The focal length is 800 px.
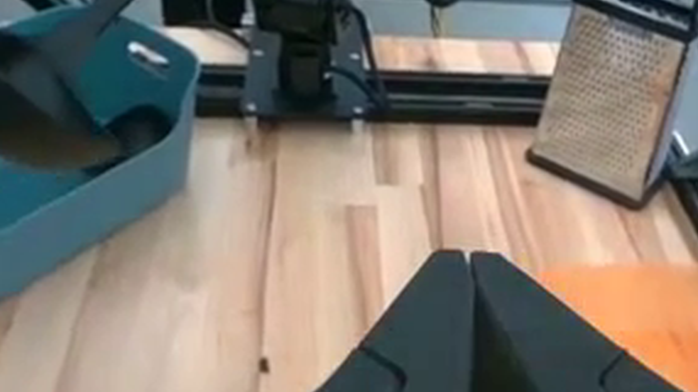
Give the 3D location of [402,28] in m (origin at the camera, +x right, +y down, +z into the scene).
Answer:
(0.197, -0.604, 2.823)

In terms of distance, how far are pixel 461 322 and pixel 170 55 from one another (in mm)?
677

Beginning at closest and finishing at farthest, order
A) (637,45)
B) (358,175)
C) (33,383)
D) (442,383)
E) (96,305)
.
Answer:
(442,383)
(33,383)
(96,305)
(637,45)
(358,175)

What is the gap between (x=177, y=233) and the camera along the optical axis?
68.8cm

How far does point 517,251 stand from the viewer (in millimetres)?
690

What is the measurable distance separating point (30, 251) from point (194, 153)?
0.208m

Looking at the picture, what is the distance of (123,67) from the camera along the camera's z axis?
29.53 inches

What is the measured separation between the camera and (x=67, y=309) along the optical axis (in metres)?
0.620

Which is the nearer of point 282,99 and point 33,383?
point 33,383

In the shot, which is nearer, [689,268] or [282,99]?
[689,268]

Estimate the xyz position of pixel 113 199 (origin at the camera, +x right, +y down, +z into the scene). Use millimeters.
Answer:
(-188, 2, 653)

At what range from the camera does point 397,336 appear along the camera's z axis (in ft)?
0.257

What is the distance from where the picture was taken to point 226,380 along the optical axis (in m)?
0.576

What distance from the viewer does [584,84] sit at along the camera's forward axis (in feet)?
2.378

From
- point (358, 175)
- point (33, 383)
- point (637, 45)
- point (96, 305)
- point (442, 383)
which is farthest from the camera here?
point (358, 175)

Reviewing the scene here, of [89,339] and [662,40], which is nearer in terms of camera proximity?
[89,339]

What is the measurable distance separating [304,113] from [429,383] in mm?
740

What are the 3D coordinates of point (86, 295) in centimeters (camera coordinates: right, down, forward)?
(-20.1, 7.6, 63.1)

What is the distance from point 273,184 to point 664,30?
0.373 meters

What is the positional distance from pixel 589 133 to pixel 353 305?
28.8cm

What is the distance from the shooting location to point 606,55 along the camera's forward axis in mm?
697

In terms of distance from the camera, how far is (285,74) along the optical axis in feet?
2.658

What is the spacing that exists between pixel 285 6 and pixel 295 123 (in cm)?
13.3
